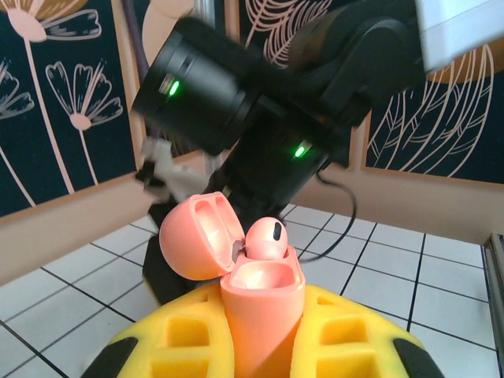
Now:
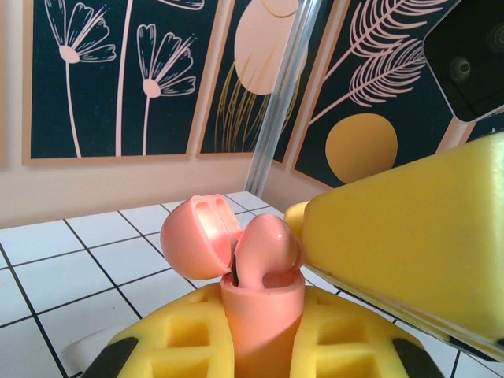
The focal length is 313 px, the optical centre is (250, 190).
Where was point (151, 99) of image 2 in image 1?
[84, 131]
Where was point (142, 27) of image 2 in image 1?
[50, 68]
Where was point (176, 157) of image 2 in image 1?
[128, 177]
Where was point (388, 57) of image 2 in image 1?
[287, 23]
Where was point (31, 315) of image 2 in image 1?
[35, 354]
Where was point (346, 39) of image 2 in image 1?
[247, 19]
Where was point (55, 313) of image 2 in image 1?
[57, 346]
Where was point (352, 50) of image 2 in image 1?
[255, 28]
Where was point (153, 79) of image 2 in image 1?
[79, 112]
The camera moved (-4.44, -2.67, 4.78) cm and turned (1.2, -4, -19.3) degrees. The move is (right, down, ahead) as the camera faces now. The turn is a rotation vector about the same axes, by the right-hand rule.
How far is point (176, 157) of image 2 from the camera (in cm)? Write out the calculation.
Match in image 1: (128, 177)
Lens distortion: small
Corrected for the turn = (128, 177) rotated by (-1.2, 4, 19.3) degrees = (162, 149)
Disparity in x = 162 - 176 = -14 px
Pixels from centre = 162 - 250 = -88 px
Depth = (focal length * move right - pixels from centre * move ahead) / disparity = (313 * (-4.44) - (-88) * 4.78) / (-14) = (-1389.72 - (-420.64)) / (-14) = -969.08 / (-14) = 69.2 cm
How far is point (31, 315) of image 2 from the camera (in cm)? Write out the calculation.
Match in image 1: (35, 354)
Lens distortion: small
Corrected for the turn = (35, 354) rotated by (-1.2, 4, 19.3) degrees = (23, 280)
Disparity in y = 280 - 315 = -35 px
Pixels from centre = 280 - 190 = 90 px
Depth = (focal length * move down - pixels from centre * move ahead) / disparity = (313 * (-2.67) - 90 * 4.78) / (-35) = (-835.71 - 430.2) / (-35) = -1265.91 / (-35) = 36.2 cm
